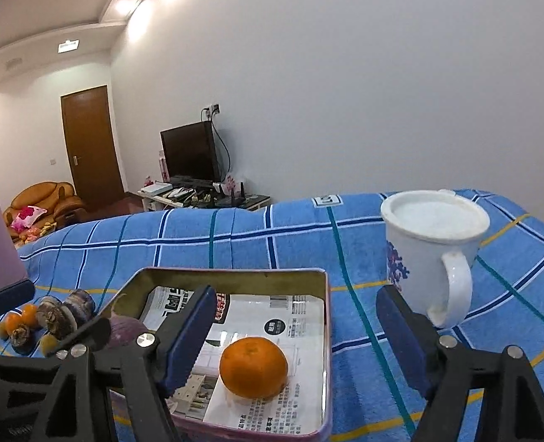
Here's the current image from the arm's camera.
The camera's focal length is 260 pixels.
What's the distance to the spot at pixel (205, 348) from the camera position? Depth: 8.1 inches.
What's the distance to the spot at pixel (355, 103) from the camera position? Depth: 42.1 inches.
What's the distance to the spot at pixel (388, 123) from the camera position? Depth: 39.4 inches.
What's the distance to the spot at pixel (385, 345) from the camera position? Depth: 7.0 inches.
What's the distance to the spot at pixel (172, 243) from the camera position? Depth: 12.8 inches.
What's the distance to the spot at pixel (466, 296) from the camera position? Depth: 5.3 inches.
